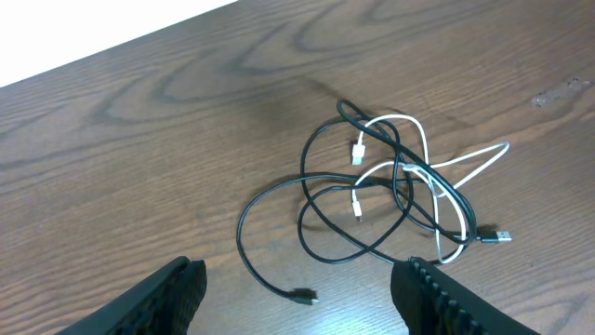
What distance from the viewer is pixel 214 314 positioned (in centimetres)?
34.8

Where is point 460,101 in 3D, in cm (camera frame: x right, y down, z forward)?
(21.3, -8.7, 39.7)

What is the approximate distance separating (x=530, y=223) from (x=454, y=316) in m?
0.38

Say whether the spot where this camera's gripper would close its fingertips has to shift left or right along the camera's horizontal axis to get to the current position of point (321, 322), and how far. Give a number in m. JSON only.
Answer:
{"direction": "right", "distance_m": 0.025}

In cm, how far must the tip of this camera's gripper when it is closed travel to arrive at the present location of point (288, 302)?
28.2

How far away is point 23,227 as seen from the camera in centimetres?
38.0

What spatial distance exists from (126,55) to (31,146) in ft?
0.58

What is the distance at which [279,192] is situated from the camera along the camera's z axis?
378 mm

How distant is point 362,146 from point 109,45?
15.26 inches

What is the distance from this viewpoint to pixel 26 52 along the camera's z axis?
397 mm

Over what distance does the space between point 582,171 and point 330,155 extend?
31.2cm

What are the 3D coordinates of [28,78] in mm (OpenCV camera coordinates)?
(-389, -128, 429)

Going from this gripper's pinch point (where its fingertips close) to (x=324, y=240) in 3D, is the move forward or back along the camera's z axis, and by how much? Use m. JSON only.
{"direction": "forward", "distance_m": 0.268}

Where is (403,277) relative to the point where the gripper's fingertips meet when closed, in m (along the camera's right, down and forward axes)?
(0.035, 0.002, 0.003)

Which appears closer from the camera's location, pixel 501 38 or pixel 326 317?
pixel 326 317

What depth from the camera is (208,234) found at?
0.37 m

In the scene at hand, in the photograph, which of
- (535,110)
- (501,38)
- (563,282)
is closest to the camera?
(563,282)

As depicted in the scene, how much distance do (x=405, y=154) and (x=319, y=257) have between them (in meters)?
0.16

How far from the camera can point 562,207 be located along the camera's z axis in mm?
362

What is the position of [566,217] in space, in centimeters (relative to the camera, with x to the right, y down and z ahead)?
(32.0, 6.0, 35.9)

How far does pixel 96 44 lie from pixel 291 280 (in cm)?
42.0

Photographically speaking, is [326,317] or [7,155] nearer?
[326,317]

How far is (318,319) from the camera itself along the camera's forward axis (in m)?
0.34

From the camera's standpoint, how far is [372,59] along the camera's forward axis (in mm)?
416

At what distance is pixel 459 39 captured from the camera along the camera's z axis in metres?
0.42

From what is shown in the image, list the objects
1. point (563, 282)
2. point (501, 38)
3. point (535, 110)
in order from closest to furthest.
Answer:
point (563, 282) → point (535, 110) → point (501, 38)

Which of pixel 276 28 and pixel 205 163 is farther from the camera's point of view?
pixel 276 28
